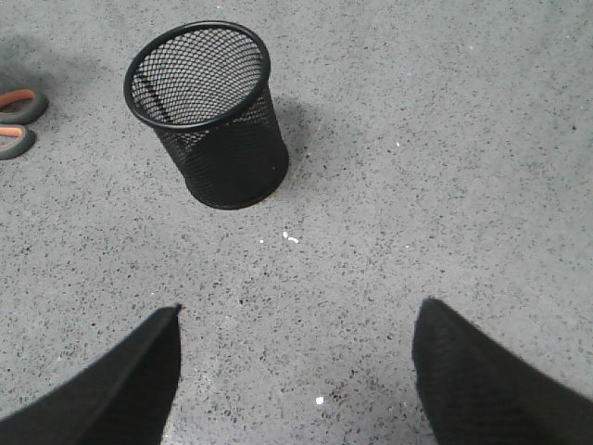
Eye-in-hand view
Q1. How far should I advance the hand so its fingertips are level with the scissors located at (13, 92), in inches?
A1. 13.3

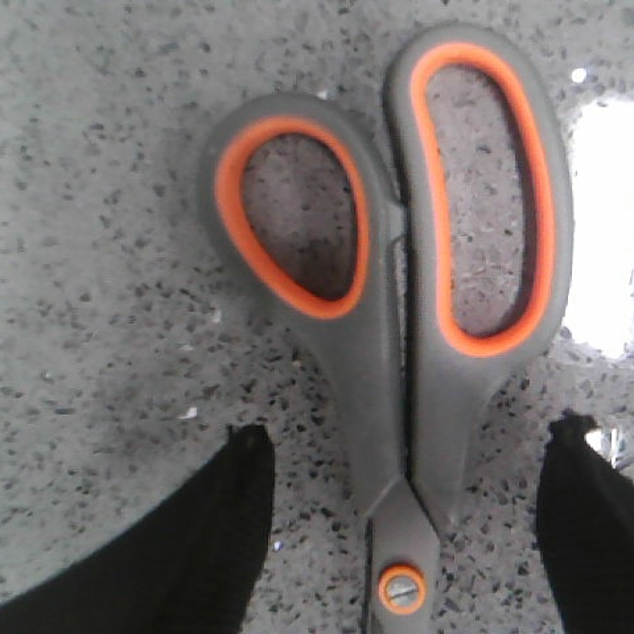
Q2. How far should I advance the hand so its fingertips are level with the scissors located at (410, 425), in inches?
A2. 1.1

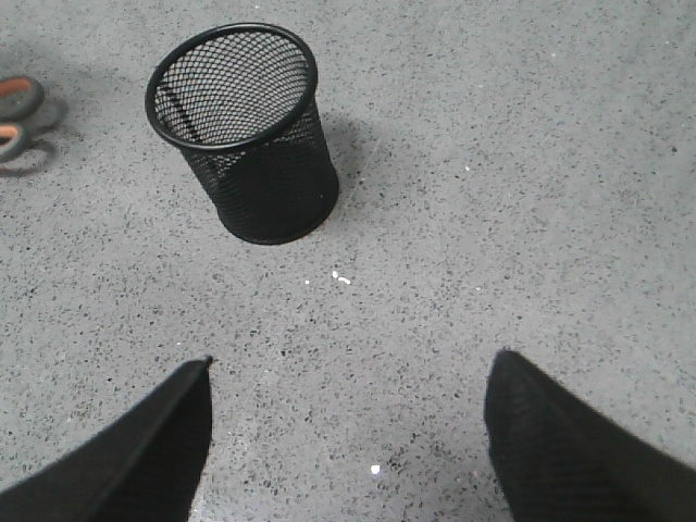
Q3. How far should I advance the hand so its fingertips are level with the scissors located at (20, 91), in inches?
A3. 14.0

